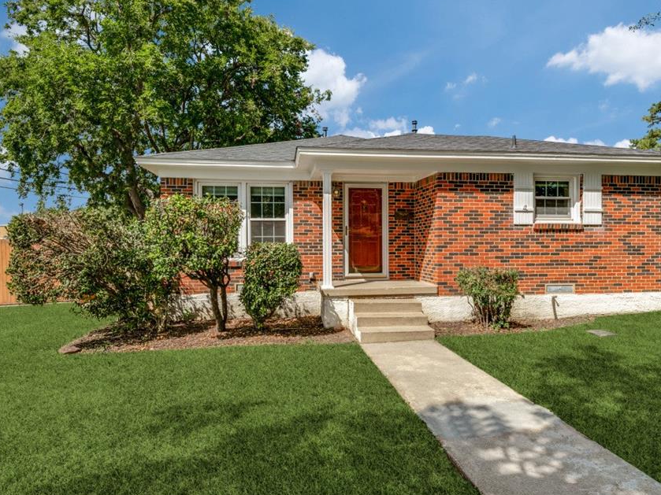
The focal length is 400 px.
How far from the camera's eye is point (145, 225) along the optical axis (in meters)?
6.68

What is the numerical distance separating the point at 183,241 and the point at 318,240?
3.25 meters

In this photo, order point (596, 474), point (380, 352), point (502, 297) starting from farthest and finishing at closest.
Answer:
point (502, 297)
point (380, 352)
point (596, 474)

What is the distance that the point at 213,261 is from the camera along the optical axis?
635 centimetres

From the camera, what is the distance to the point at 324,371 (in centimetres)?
490

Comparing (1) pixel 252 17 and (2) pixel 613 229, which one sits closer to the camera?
(2) pixel 613 229

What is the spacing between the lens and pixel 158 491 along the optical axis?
2.59m

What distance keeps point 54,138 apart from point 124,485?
1404 cm

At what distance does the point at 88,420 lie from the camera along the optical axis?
3.66 metres

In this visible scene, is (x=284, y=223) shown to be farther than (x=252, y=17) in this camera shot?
No

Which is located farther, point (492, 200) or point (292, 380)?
point (492, 200)

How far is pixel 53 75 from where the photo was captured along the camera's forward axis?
13.1m

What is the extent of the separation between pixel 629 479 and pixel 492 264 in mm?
5616

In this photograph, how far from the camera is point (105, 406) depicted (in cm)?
399

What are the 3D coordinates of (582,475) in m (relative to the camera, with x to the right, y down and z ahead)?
(1.68, 1.52, 2.65)

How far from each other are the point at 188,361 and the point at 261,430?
2534 millimetres

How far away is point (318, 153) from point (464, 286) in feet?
12.0

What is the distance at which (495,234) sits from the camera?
7.95m

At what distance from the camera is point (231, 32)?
16028mm

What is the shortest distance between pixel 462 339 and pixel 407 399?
2.78 m

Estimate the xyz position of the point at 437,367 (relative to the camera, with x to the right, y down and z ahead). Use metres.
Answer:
(1.36, 1.51, 5.04)

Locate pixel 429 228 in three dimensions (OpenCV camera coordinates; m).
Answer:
(2.06, -0.39, 8.23)

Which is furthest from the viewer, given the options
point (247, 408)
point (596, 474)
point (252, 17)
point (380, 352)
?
point (252, 17)
